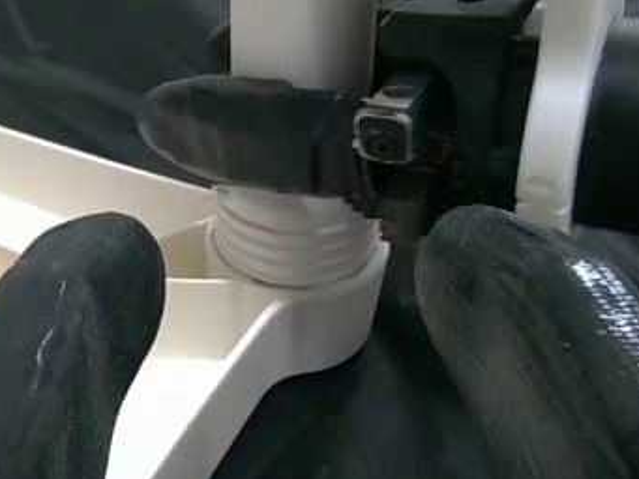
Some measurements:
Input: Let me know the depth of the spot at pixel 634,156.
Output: About 15.3 centimeters.
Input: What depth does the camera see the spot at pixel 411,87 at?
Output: About 16.3 centimeters.
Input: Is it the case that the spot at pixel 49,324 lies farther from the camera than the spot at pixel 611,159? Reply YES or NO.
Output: NO.
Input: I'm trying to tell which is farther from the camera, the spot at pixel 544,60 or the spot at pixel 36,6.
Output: The spot at pixel 36,6.
